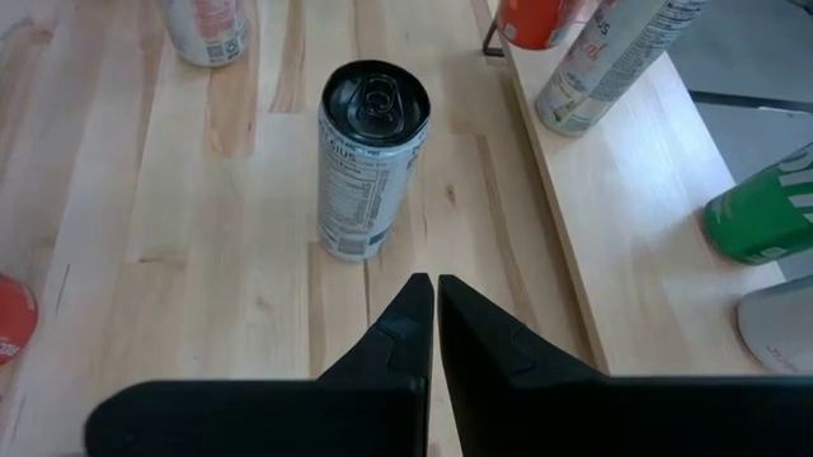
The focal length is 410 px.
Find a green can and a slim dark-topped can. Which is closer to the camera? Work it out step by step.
Green can: at (757, 217), depth: about 30.7 cm
Slim dark-topped can: at (374, 108), depth: about 20.5 cm
Compare the depths: 20.5 < 30.7
Closer: slim dark-topped can
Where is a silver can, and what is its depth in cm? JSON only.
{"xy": [207, 24], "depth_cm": 34.4}
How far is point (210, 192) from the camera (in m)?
0.334
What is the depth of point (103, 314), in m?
0.281
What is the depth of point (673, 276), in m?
0.328
